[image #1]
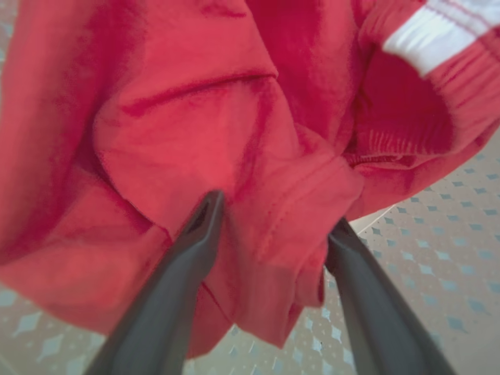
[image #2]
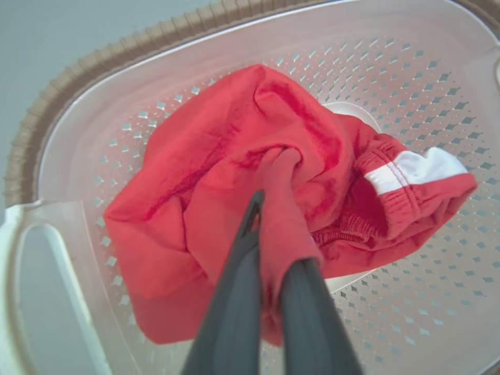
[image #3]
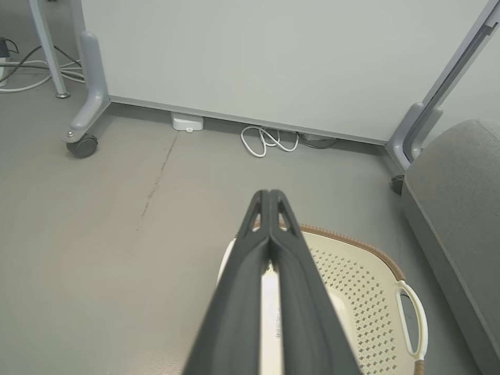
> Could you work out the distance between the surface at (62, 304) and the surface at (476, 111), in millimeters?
1202
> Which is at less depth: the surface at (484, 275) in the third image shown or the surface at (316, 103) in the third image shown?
surface at (484, 275) in the third image shown
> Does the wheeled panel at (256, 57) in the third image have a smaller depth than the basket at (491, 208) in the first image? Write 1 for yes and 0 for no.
0
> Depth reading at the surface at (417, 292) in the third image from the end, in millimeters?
142
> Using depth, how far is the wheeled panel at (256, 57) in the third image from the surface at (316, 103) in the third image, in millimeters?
224
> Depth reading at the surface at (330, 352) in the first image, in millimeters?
148
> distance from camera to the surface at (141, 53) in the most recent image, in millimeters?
661
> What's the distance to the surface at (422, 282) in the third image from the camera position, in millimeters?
572
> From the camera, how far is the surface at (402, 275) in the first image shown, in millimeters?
156
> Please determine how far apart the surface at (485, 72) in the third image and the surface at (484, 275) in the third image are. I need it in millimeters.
639
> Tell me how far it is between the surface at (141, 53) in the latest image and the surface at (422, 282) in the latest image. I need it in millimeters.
904
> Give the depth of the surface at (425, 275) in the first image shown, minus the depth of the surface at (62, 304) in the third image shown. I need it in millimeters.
-301
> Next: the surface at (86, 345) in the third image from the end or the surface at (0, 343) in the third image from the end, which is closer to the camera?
surface at (0, 343) in the third image from the end
